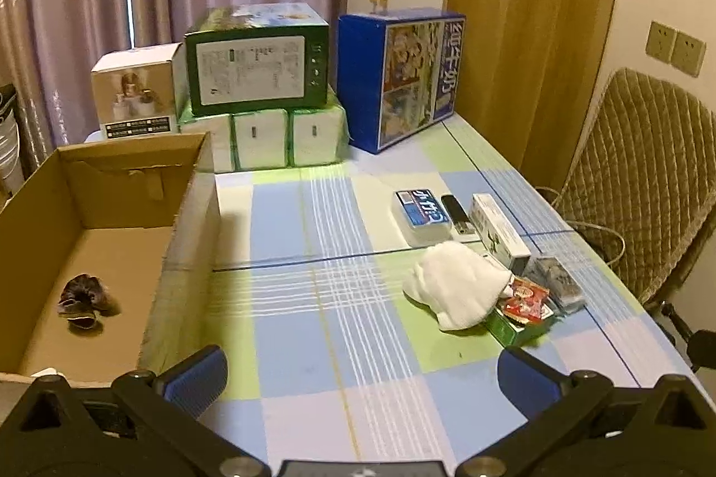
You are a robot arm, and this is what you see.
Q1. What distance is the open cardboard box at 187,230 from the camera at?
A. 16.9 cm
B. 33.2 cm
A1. B

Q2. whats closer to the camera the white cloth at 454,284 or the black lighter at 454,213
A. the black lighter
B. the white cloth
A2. B

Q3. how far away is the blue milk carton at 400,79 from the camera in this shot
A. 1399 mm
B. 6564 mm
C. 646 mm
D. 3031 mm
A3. C

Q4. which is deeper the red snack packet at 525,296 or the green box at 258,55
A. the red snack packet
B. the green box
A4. B

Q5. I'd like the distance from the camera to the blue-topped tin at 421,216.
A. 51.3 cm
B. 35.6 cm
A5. A

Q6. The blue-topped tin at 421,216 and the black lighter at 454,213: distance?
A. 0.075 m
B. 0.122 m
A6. A

